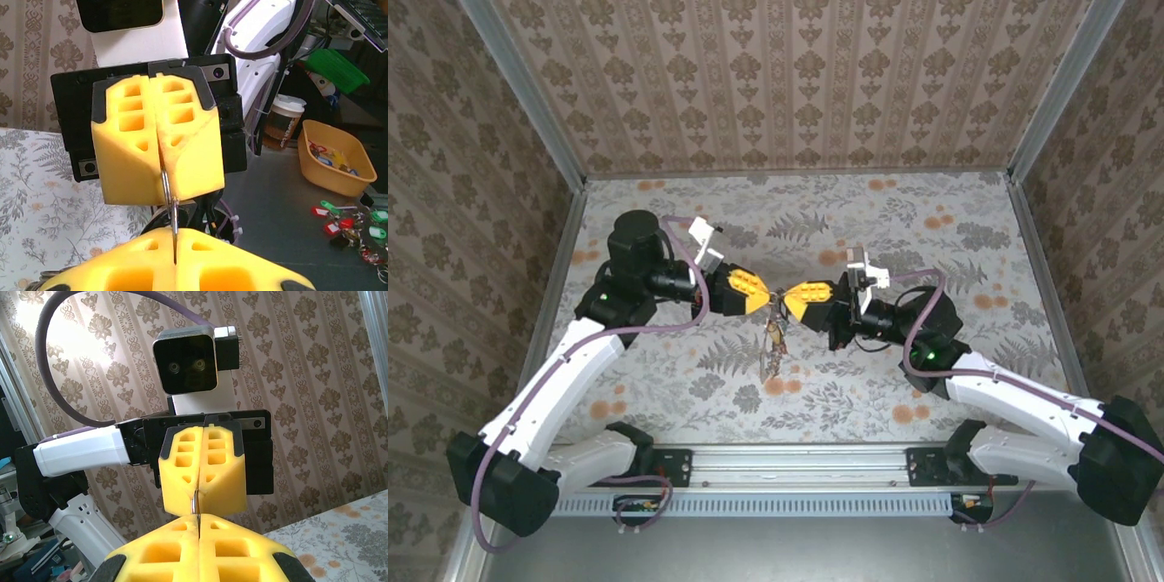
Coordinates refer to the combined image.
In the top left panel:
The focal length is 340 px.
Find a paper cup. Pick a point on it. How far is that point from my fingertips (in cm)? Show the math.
Where the fingertips would meet: pixel (174, 245), depth ≈ 9.4 cm
Paper cup: pixel (289, 121), depth ≈ 86.4 cm
Ahead = object depth − fingertip depth = 86.4 − 9.4 = 77.0 cm
Right of the fingertips ≈ 30.7 cm
Down from the fingertips ≈ -3.2 cm
Straight-line distance = √(ahead² + right² + down²) = √(77.0² + 30.7² + (-3.2)²) = 83.0 cm
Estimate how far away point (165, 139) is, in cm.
11.8
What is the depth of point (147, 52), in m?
0.19
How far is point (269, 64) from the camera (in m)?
0.49
